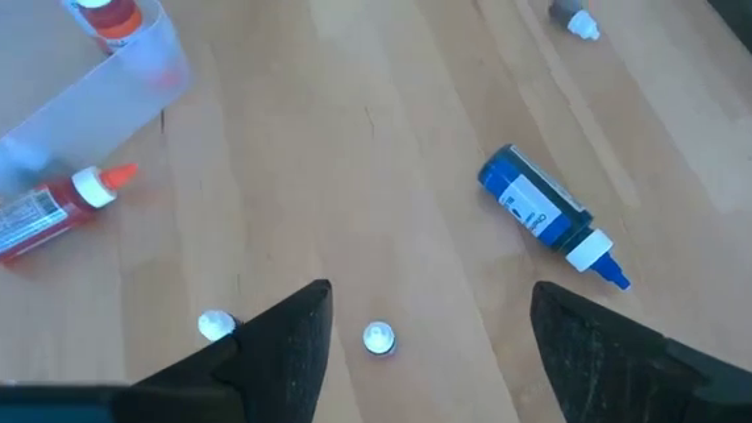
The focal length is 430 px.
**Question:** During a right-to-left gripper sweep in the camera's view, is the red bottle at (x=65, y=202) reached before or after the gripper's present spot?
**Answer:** after

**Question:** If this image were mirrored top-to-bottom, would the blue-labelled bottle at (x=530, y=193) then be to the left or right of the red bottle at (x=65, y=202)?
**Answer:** right

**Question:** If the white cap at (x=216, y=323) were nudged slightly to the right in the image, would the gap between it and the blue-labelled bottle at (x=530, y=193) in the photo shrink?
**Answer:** yes

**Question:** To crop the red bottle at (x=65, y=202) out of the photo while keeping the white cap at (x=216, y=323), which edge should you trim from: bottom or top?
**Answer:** top

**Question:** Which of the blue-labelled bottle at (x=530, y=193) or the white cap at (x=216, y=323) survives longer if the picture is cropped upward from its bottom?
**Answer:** the blue-labelled bottle

